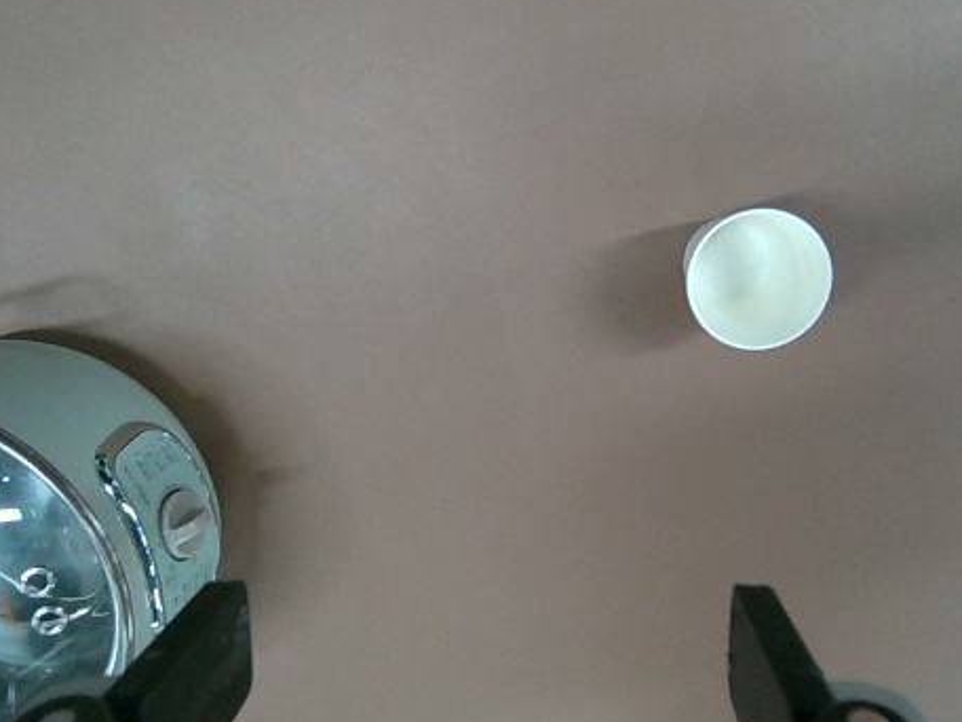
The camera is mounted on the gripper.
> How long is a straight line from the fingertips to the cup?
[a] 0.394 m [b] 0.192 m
a
